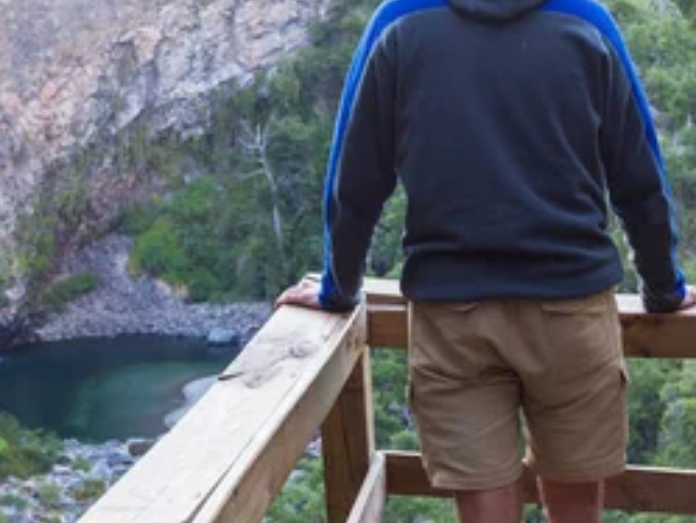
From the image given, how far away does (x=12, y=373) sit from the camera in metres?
36.8

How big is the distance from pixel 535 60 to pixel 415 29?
0.19m

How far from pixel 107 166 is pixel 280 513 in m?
24.6

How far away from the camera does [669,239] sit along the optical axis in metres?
2.03

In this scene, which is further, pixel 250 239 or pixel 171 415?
pixel 250 239

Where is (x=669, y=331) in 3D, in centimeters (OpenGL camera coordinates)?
(61, -13, -224)

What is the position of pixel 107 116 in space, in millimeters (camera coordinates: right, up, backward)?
(-8114, 4948, -42239)

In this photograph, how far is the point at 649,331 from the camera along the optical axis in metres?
2.25

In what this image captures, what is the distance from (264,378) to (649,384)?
22520 mm

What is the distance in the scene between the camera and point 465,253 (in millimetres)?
1856

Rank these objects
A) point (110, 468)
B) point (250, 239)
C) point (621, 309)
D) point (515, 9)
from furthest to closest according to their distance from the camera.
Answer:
1. point (250, 239)
2. point (110, 468)
3. point (621, 309)
4. point (515, 9)

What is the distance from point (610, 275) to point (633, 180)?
0.58 feet

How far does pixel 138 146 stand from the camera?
42914mm

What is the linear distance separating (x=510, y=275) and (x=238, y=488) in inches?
24.1

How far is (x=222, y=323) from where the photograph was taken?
39337mm

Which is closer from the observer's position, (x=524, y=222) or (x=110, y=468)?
(x=524, y=222)

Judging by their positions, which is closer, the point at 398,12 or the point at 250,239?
the point at 398,12

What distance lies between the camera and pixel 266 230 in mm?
41700

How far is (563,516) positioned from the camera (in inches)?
81.5

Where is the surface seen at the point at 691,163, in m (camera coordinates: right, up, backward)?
(8.42, 2.40, -28.84)

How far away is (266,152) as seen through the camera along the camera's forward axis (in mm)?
41772

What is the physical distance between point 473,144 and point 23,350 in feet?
128

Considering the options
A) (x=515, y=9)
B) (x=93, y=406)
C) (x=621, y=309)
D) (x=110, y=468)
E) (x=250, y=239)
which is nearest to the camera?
(x=515, y=9)
